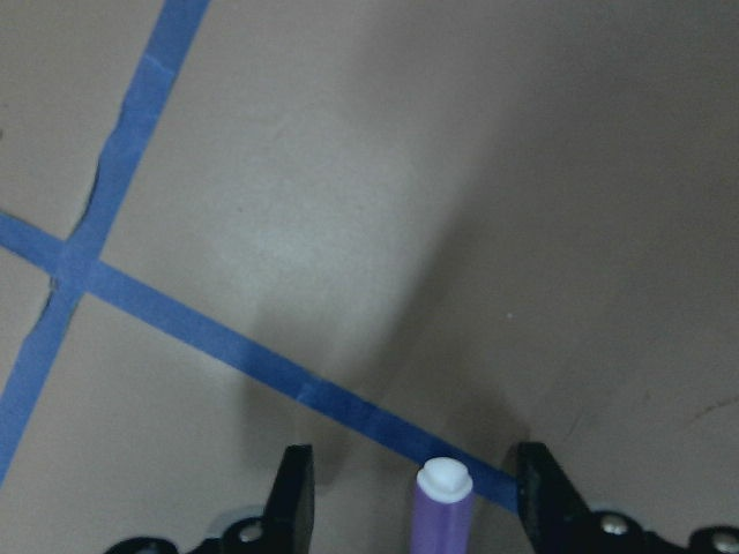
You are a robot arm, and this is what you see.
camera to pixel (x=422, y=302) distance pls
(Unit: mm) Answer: 145 millimetres.
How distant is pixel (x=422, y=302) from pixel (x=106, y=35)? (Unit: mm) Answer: 106 millimetres.
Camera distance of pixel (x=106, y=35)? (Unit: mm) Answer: 134 millimetres.
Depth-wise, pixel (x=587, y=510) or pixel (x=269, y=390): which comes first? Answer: Pixel (x=587, y=510).
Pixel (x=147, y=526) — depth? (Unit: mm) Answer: 164 millimetres.
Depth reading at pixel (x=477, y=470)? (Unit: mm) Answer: 155 millimetres.
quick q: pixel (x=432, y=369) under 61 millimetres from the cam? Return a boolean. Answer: False
